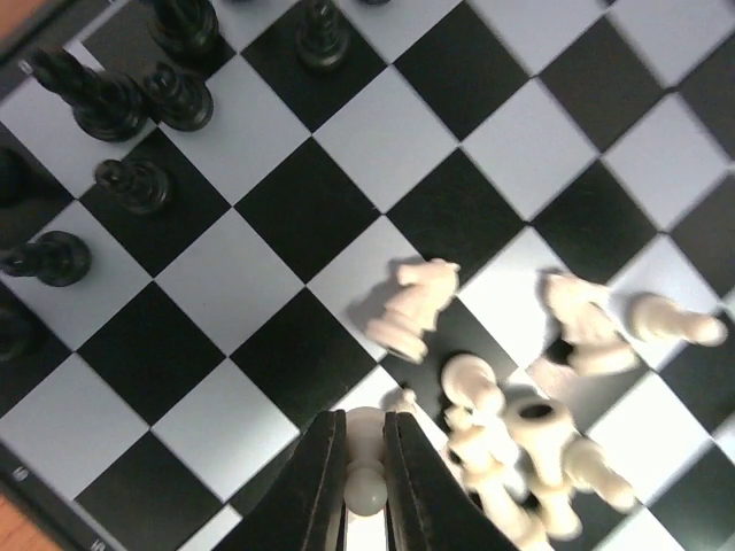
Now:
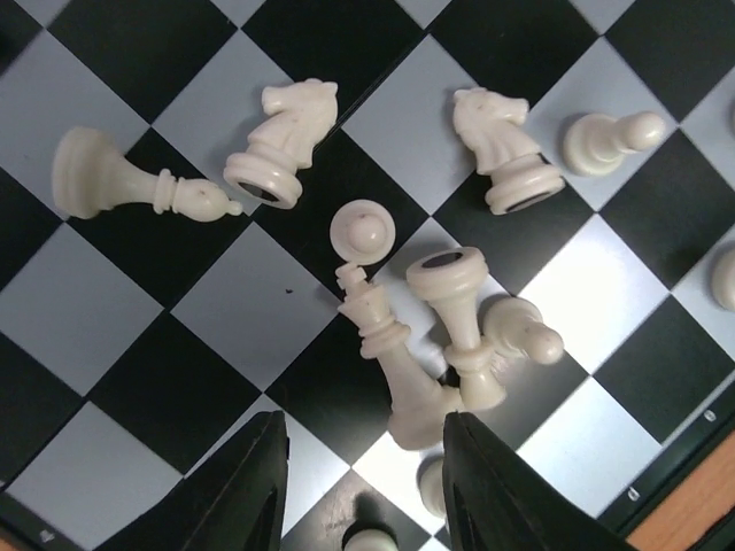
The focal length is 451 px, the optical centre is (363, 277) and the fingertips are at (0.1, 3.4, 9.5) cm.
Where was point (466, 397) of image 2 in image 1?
[547, 524]
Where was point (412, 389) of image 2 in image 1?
[508, 519]
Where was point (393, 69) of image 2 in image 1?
[500, 251]
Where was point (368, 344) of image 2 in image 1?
[471, 479]
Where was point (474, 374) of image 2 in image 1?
[555, 506]
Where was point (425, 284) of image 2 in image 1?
[523, 435]
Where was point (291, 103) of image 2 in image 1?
[421, 280]
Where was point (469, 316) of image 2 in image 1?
[555, 461]
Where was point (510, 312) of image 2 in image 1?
[585, 454]
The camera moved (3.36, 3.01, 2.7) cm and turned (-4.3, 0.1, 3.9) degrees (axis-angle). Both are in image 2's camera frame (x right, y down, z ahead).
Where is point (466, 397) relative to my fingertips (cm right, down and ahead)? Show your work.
Same point in image 1: (547, 524)
Lens distortion: small
Without the rotation = (547, 524) rotated by (4.3, -0.1, -3.9) degrees = (554, 469)
Disparity in x = 554 - 466 = 88 px
Pixels from centre = 554 - 363 = 191 px
Depth = (focal length · move right - pixels from centre · move ahead) / disparity = (451 · 3.36 - 191 · 2.7) / 88 = (1515.36 - 515.7) / 88 = 999.66 / 88 = 11.4 cm
Right of the camera = (x - centre x) · depth / focal length = (466 - 363) · 11.4 / 451 = 2.6 cm
Down from the camera = (y - centre y) · depth / focal length = (397 - 277) · 11.4 / 451 = 3.0 cm
From the fingertips = (right, down, depth) - fingertips = (2.6, 3.0, 11.4) - (0.1, 3.4, 9.5) = (2.5, -0.4, 1.9) cm
Between the fingers? no
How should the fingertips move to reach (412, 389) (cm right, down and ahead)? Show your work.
Same point in image 1: (508, 519)
Lens distortion: small
Without the rotation = (508, 519) rotated by (4.3, -0.1, -3.9) degrees = (516, 467)
Disparity in x = 516 - 412 = 104 px
Pixels from centre = 516 - 363 = 153 px
Depth = (focal length · move right - pixels from centre · move ahead) / disparity = (451 · 3.36 - 153 · 2.7) / 104 = (1515.36 - 413.1) / 104 = 1102.26 / 104 = 10.6 cm
Right of the camera = (x - centre x) · depth / focal length = (412 - 363) · 10.6 / 451 = 1.2 cm
Down from the camera = (y - centre y) · depth / focal length = (389 - 277) · 10.6 / 451 = 2.6 cm
From the fingertips = (right, down, depth) - fingertips = (1.2, 2.6, 10.6) - (0.1, 3.4, 9.5) = (1.1, -0.8, 1.1) cm
Between the fingers? maybe
